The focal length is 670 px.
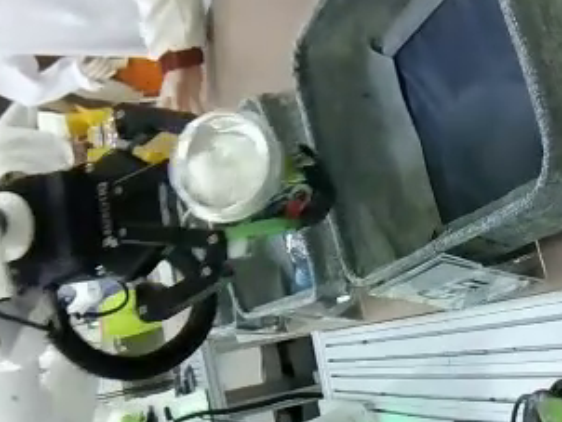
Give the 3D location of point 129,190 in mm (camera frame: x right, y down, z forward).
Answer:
(-93, -13, 406)

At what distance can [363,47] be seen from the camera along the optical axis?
599 millimetres

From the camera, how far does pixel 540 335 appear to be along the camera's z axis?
662mm

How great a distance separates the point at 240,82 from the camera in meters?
1.055

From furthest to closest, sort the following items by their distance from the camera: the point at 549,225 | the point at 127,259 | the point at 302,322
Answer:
1. the point at 302,322
2. the point at 127,259
3. the point at 549,225

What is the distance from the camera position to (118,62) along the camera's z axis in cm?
161.2

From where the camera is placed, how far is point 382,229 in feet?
1.880

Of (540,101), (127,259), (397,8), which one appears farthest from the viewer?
(397,8)

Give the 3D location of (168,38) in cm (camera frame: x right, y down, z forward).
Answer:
(-20.1, -30.6, 116.1)

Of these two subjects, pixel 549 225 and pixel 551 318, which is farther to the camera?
pixel 551 318

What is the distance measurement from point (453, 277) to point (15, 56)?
1.293 meters

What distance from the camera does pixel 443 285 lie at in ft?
1.551

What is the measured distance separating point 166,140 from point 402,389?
27.31 inches

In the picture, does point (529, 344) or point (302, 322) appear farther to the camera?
point (302, 322)

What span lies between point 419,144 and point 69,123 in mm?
2382

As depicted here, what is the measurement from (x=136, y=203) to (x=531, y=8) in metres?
0.253

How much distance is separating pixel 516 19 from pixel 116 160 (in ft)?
0.812

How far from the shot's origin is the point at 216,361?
97.17 inches

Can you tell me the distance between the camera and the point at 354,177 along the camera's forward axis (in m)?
0.585

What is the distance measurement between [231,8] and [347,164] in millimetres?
563

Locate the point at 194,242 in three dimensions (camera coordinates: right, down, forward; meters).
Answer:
(-0.051, 0.018, 0.396)

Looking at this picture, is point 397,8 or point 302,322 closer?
point 397,8

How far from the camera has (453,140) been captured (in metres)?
0.516
